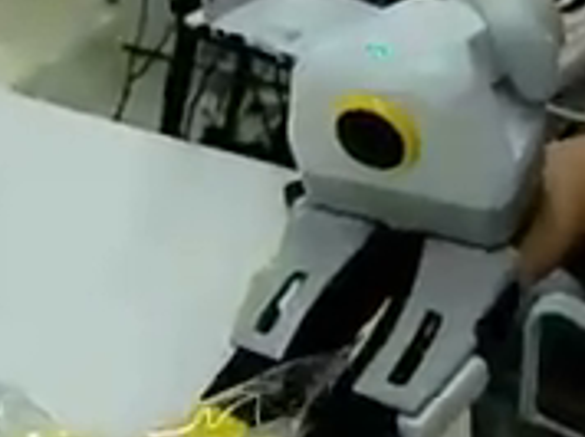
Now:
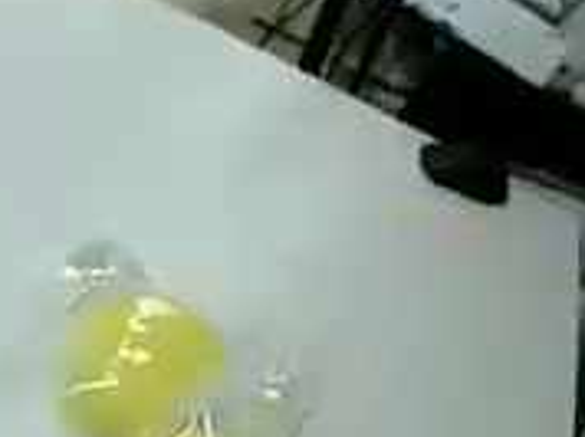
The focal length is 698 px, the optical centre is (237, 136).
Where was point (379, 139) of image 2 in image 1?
[245, 189]
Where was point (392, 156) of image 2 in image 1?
[259, 204]
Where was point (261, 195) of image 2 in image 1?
[135, 284]
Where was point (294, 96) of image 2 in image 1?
[158, 167]
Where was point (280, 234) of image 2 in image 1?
[159, 320]
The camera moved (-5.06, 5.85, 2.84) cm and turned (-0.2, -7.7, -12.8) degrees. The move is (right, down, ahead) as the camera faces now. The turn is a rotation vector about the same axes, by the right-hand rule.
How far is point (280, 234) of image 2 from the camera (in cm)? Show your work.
Match in image 1: (159, 320)
Lens distortion: too large to triangulate
Depth by eye ≈ 49.0 cm
